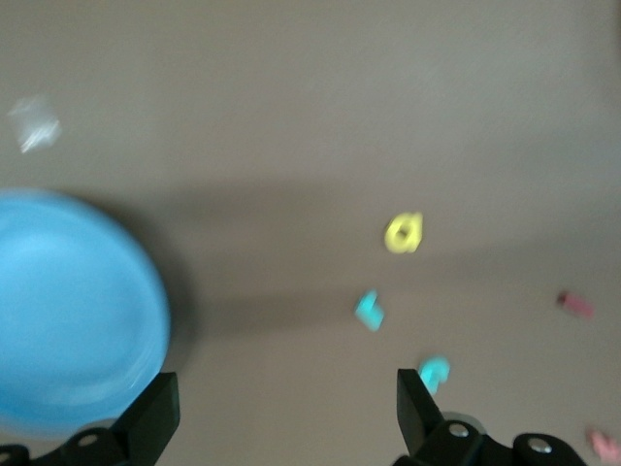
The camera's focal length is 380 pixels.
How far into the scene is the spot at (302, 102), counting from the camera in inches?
Approx. 10.8 inches.
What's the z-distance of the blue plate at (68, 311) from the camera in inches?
Approx. 12.1 inches.
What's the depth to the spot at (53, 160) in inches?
Approx. 11.1 inches.
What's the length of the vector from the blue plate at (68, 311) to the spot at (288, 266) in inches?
Approx. 7.3 inches.
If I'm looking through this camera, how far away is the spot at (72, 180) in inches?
Approx. 11.3 inches.
